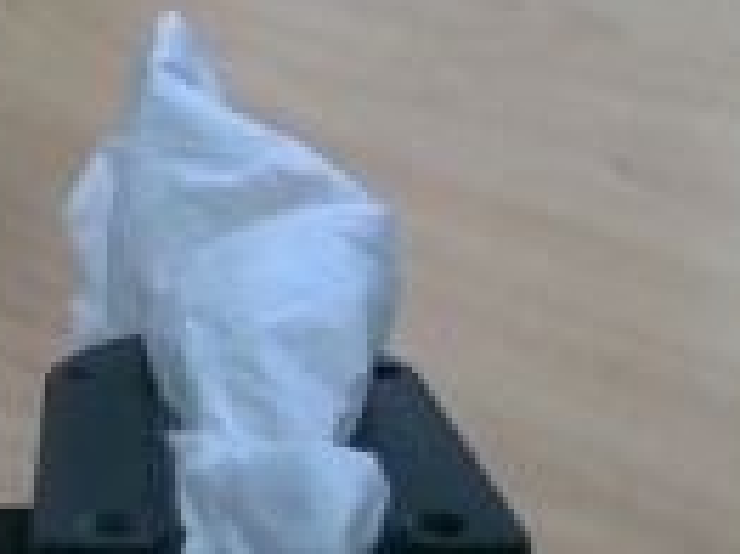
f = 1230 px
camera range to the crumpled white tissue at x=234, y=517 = 8 cm
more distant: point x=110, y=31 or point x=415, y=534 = point x=110, y=31
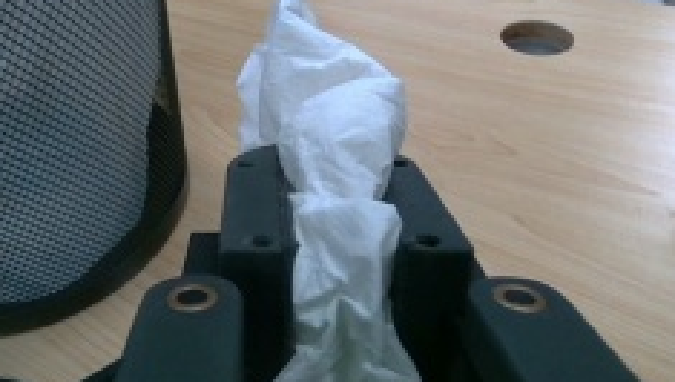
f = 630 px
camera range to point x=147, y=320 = 7 cm
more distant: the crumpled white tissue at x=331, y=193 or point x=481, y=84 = point x=481, y=84
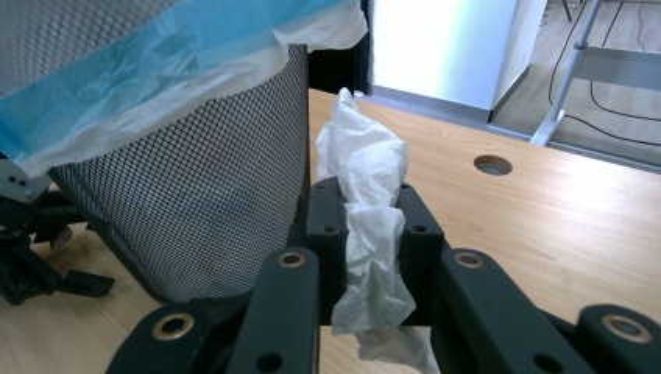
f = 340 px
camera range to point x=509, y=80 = 181 cm
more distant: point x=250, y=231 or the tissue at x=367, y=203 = point x=250, y=231
